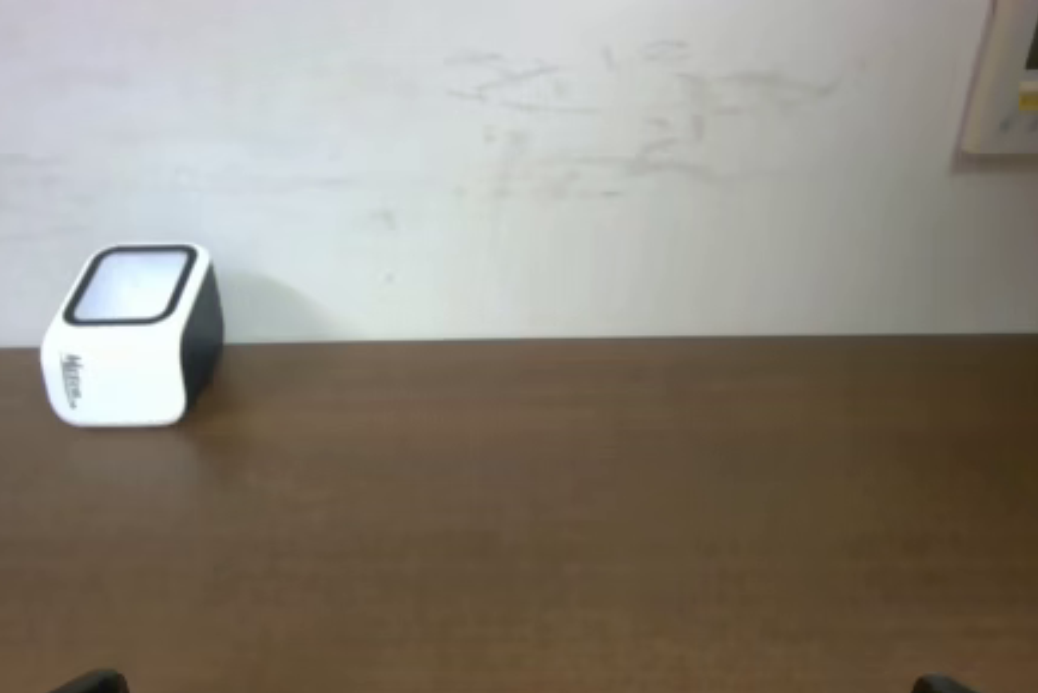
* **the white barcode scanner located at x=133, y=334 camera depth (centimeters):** 49
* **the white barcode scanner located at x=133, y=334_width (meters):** 0.12
